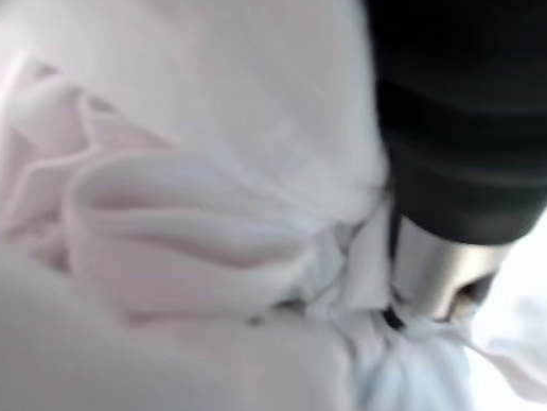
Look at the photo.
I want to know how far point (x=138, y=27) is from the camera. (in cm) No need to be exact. 7 centimeters
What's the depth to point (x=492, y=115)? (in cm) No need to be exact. 5 centimeters
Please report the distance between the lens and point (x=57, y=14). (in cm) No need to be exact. 7 centimeters
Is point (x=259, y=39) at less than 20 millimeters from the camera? nope
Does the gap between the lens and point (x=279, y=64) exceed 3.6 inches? nope
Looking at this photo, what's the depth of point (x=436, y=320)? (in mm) 91 millimeters
